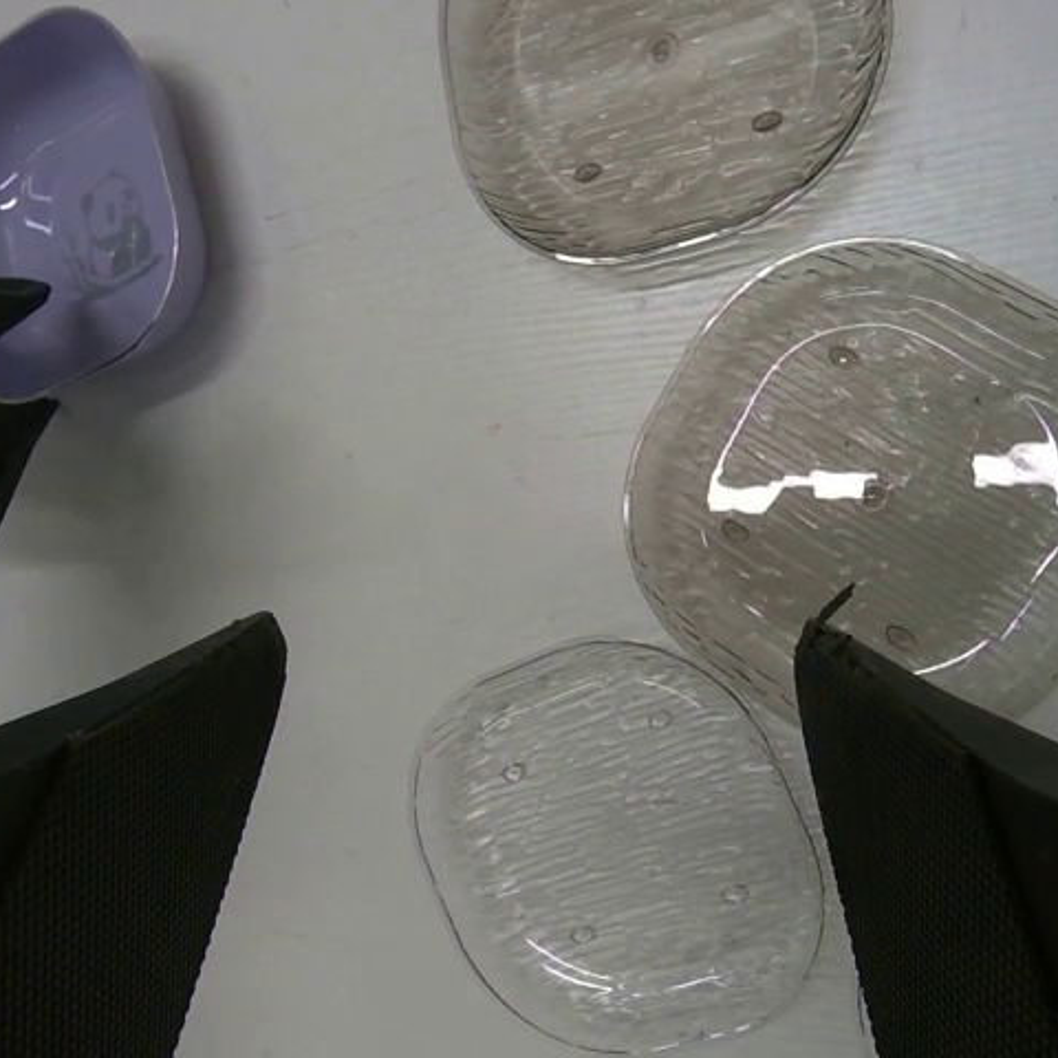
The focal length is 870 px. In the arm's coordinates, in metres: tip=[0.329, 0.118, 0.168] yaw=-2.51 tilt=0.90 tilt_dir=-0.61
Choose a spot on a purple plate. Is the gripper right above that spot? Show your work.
Purple plate: at (51, 177)
Going straight down, the gripper lands at: (729, 570)
Offset right in the image ≈ -0.305 m
Offset up in the image ≈ 0.167 m
Image right, in the arm's axes = (cos(yaw), sin(yaw)) = (cos(-2.51), sin(-2.51)) = (-0.807, -0.590)
Image up, in the arm's axes = (-sin(yaw), cos(yaw)) = (0.590, -0.807)
Move = offset right × image right + offset up × image up = -0.305 × (-0.807, -0.590) + 0.167 × (0.590, -0.807) = (0.345, 0.045) m
Target = tip + move = (0.329, 0.118) + (0.345, 0.045) = (0.674, 0.163) m
Distance to move = √(0.345² + 0.045²) = 0.348 m
Lined up (within 0.02 m)? 0.348 ≥ 0.02, so no
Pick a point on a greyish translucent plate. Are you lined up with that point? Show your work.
Greyish translucent plate: at (893, 424)
Going straight down, the gripper lands at: (729, 570)
Offset right in the image ≈ 0.052 m
Offset up in the image ≈ 0.047 m
Image right, in the arm's axes = (cos(yaw), sin(yaw)) = (cos(-2.51), sin(-2.51)) = (-0.807, -0.590)
Image up, in the arm's axes = (-sin(yaw), cos(yaw)) = (0.590, -0.807)
Move = offset right × image right + offset up × image up = 0.052 × (-0.807, -0.590) + 0.047 × (0.590, -0.807) = (-0.014, -0.069) m
Target = tip + move = (0.329, 0.118) + (-0.014, -0.069) = (0.315, 0.049) m
Distance to move = √((-0.014)² + (-0.069)²) = 0.070 m
Lined up (within 0.02 m)? 0.070 ≥ 0.02, so no
